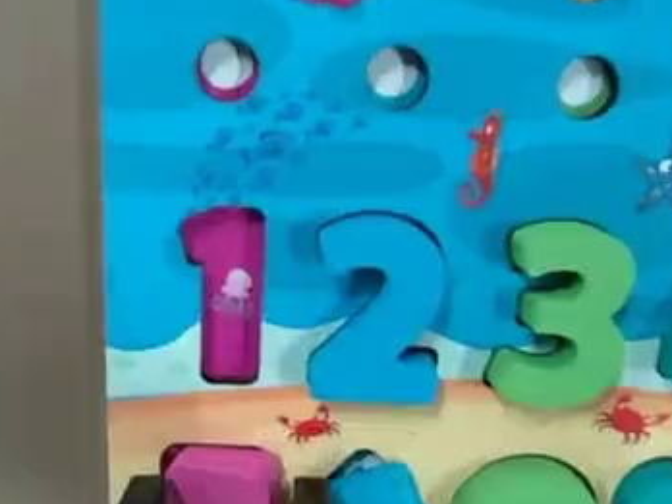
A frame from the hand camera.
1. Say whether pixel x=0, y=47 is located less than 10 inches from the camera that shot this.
Yes.
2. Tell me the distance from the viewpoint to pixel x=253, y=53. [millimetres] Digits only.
148
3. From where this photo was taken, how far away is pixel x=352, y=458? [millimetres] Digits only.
167
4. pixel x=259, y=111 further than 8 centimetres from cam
Yes.
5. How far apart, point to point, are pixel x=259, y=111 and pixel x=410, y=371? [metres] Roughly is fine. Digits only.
0.06
